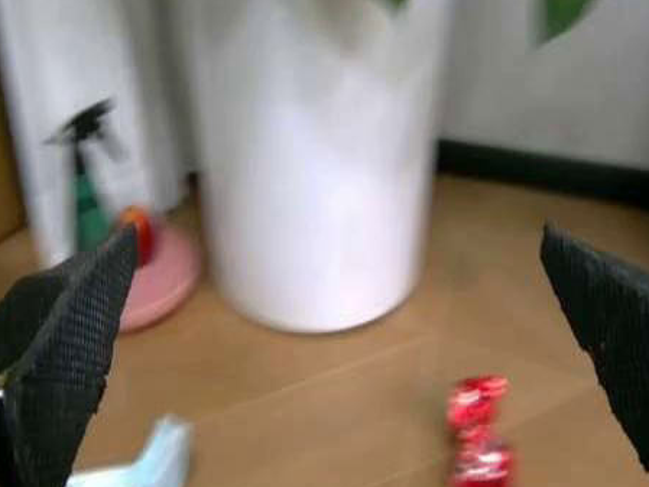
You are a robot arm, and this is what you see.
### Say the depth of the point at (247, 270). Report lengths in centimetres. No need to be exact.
Roughly 66 centimetres.

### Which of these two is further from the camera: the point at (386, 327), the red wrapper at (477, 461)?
I think the point at (386, 327).

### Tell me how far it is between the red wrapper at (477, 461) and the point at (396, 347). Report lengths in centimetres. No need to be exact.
approx 18 centimetres

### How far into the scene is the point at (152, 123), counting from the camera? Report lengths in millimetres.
Close to 813 millimetres.

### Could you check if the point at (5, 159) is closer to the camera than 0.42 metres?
no

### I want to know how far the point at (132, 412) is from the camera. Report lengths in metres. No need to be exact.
Its depth is about 0.57 metres.

